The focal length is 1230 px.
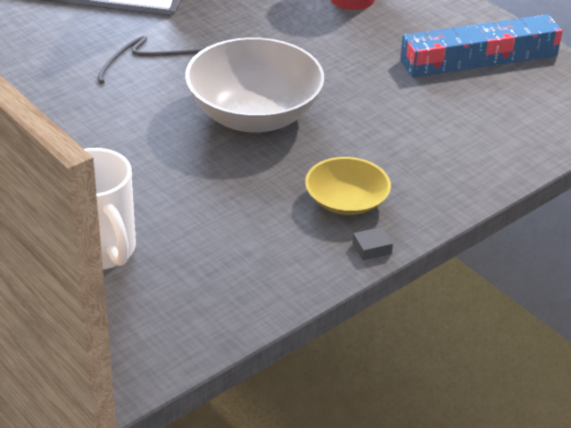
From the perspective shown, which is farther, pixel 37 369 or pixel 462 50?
pixel 462 50

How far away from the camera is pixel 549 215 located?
2076 millimetres

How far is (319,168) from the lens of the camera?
129.2 cm

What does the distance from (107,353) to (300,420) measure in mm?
1087

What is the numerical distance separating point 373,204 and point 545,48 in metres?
0.389

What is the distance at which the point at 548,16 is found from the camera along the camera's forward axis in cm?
150.9

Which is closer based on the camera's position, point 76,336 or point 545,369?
point 76,336

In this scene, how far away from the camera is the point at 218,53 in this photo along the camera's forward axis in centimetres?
141.1

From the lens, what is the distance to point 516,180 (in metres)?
1.319

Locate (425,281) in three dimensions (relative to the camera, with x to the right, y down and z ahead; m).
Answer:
(0.257, 0.124, 2.272)

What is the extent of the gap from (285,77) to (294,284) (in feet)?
1.069

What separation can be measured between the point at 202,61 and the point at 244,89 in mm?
60

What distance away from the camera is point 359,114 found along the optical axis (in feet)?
4.601

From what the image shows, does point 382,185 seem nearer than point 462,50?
Yes

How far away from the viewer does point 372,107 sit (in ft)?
4.639

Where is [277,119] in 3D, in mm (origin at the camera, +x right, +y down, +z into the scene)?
(-9, -101, 1319)

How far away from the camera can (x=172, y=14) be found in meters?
1.554
